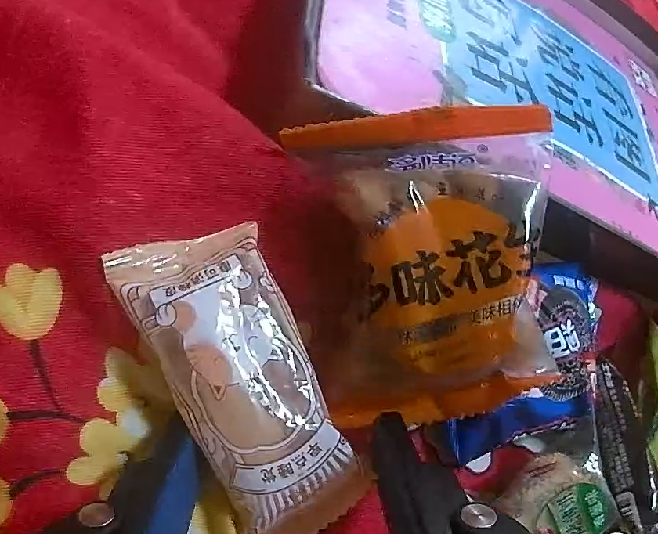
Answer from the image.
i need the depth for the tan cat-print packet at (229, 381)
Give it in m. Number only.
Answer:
0.095
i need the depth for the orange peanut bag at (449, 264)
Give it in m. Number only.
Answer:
0.104
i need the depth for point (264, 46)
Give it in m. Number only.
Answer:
0.155
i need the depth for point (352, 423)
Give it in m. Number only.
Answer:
0.113
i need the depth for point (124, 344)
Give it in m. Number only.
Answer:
0.099
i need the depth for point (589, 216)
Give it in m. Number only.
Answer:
0.145
